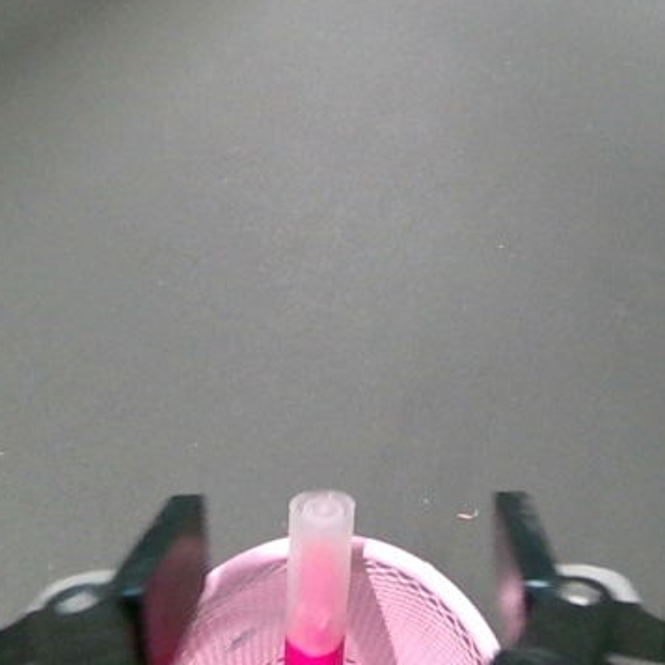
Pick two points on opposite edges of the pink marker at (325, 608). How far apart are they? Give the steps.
Actual span ~ 1.5 cm
Opposite edges: (287, 607), (347, 609)
Apparent span = sqrt((347 - 287)**2 + (609 - 607)**2) = 60 px
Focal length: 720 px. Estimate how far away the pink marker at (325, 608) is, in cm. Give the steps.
Distance = focal length * actual span / apparent span = 720 * 1.5 / 60 = 18.0 cm
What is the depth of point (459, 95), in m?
0.488
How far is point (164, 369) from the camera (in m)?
0.321
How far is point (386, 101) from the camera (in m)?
0.475
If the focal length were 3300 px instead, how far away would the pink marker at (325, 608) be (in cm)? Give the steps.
Distance = focal length * actual span / apparent span = 3300 * 1.5 / 60 = 82.5 cm
